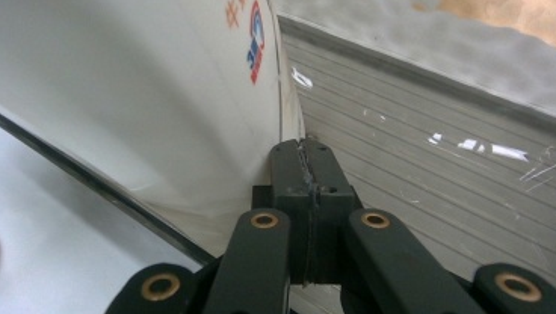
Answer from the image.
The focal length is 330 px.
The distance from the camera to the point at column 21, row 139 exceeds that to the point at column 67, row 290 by 1.5 inches.
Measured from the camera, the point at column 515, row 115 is 6.8 inches away.
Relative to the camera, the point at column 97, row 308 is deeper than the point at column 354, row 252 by 3.0 inches.
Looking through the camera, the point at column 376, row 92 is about 7.2 inches away.
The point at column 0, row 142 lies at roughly 7.3 inches from the camera.
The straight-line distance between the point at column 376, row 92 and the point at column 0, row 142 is 8.7 inches.
